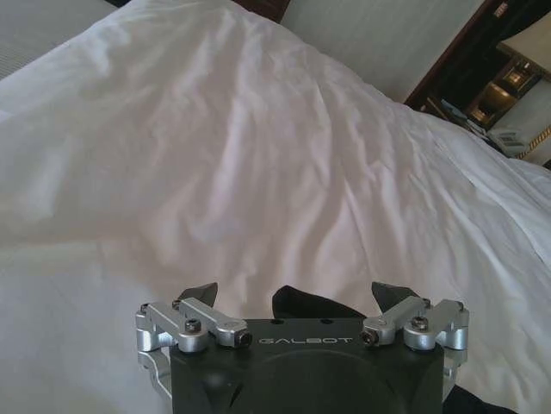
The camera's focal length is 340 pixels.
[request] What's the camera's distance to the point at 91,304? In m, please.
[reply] Roughly 0.234 m from the viewpoint.
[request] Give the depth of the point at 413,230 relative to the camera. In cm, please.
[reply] 57.8 cm, roughly.
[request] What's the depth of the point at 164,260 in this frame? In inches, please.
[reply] 11.9 in, roughly.
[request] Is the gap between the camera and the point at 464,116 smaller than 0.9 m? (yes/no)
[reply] no
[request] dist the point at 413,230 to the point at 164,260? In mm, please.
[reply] Looks like 432 mm.
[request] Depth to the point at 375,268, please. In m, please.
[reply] 0.444 m.
